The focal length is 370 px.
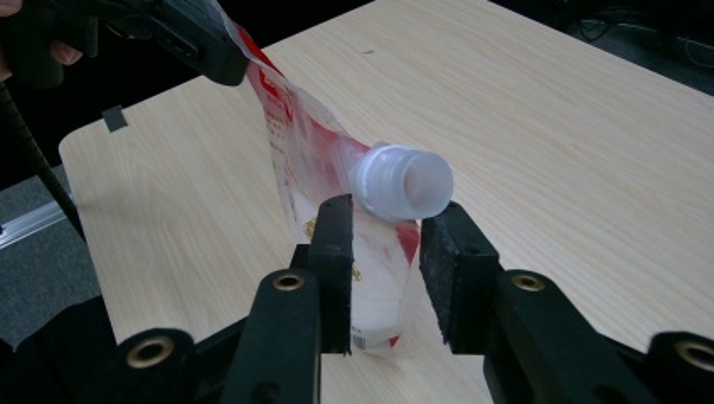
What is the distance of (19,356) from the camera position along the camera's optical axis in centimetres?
35.1

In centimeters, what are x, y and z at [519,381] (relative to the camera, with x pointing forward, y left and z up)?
(6.5, -2.9, -3.2)

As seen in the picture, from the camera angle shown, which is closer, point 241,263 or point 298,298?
point 298,298

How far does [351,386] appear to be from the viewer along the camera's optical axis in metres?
0.245

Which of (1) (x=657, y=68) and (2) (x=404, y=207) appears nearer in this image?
(2) (x=404, y=207)

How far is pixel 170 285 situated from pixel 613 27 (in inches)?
76.31

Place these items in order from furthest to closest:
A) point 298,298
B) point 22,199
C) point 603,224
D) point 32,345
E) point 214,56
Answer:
point 22,199, point 32,345, point 603,224, point 214,56, point 298,298

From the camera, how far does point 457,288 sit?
0.247 feet

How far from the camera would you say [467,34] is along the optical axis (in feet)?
1.586

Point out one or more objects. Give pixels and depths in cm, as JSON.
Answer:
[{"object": "white screw cap", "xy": [403, 182], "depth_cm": 8.1}]

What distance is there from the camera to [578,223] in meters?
0.305

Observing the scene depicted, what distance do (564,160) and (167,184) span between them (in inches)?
15.28

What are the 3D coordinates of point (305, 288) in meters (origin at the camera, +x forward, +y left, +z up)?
(0.068, 0.009, -0.016)

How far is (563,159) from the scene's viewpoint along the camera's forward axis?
347 millimetres

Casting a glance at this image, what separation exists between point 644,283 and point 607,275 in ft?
0.082

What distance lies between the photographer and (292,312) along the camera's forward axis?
61 mm

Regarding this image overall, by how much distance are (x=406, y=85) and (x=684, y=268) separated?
1.012 feet

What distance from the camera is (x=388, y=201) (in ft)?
0.279
